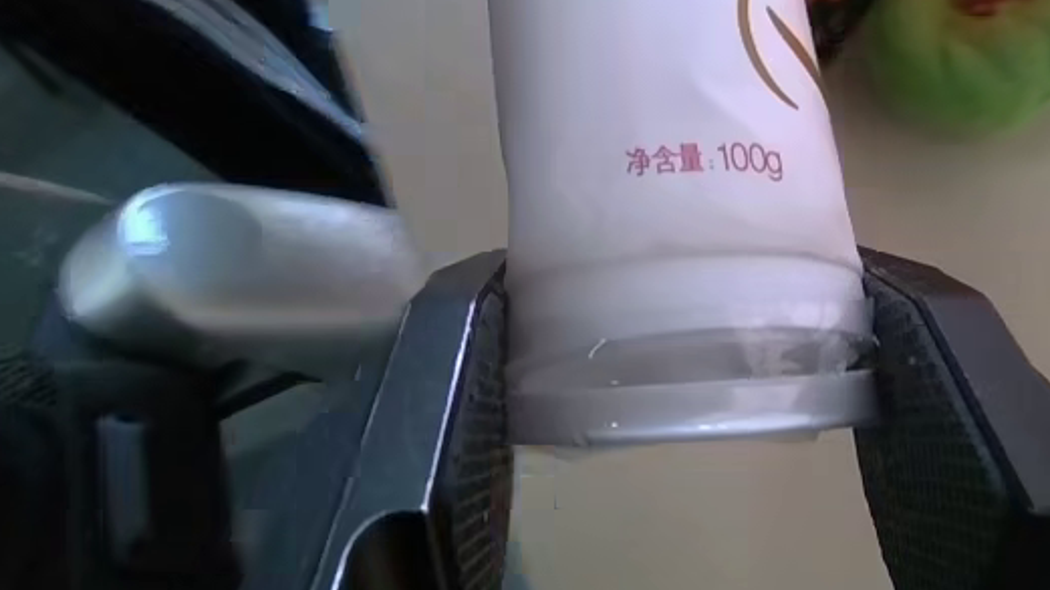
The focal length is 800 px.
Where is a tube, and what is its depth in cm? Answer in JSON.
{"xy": [649, 39], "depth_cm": 8.7}
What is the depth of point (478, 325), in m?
0.076
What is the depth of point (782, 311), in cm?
7.6
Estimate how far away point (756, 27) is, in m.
0.090
